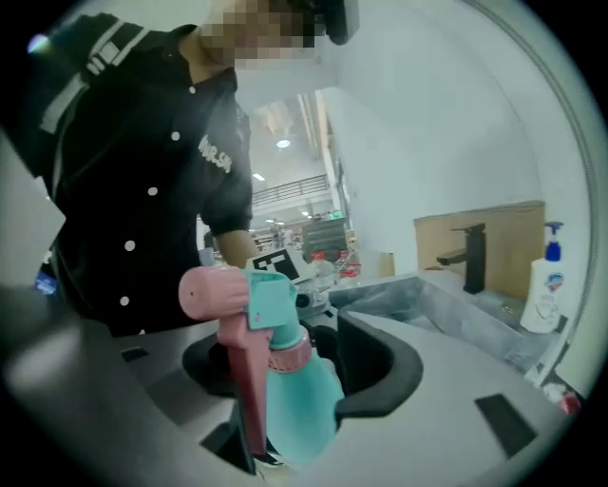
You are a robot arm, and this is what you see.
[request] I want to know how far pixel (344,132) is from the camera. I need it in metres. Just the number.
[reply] 1.567
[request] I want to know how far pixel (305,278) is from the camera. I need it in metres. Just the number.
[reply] 0.186
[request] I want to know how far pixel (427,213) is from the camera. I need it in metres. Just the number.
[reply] 0.546
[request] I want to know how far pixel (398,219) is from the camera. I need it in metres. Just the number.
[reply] 0.860
